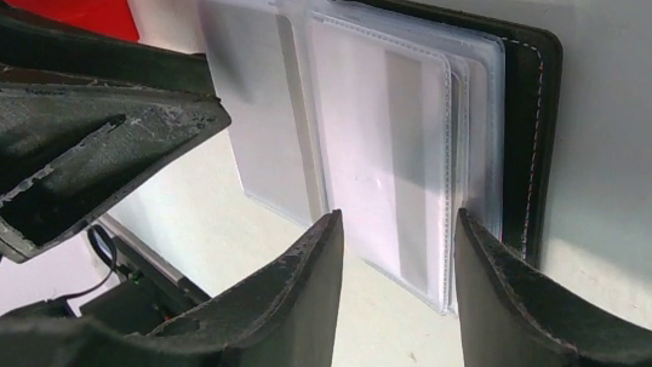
[request] If only the left half of the picture were kept, would the part of the black cover at pixel <527, 119> be cropped out?
A) no
B) yes
[reply] B
[request] If the camera panned right, would the black cover at pixel <527, 119>'s distance from the centre of the view grow?
A) yes
B) no
[reply] B
